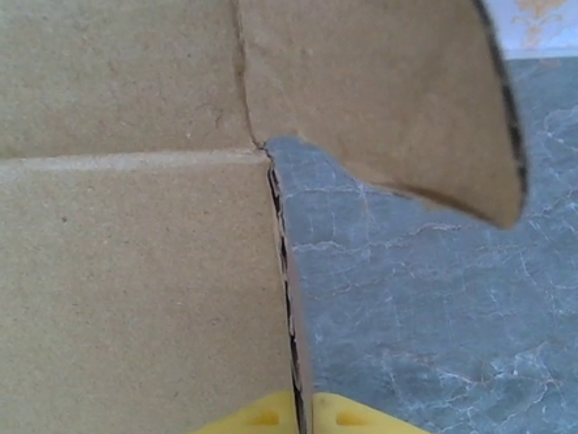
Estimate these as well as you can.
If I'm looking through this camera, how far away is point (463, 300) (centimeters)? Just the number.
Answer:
27.0
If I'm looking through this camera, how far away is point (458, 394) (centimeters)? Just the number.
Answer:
24.6
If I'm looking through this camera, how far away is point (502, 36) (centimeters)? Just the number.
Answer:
36.5
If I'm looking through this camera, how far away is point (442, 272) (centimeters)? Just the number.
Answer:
28.0
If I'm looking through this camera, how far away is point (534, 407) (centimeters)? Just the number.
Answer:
23.6
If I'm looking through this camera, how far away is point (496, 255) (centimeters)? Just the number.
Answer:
27.9
